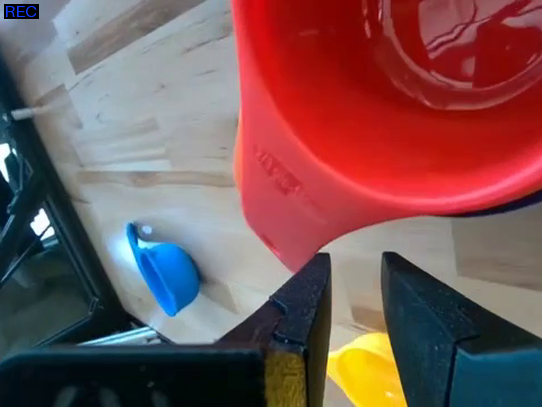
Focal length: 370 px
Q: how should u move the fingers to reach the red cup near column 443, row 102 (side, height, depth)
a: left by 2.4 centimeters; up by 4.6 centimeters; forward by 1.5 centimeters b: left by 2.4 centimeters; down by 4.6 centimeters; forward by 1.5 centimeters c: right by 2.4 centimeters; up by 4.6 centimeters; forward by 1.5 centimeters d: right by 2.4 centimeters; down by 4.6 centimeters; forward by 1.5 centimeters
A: c
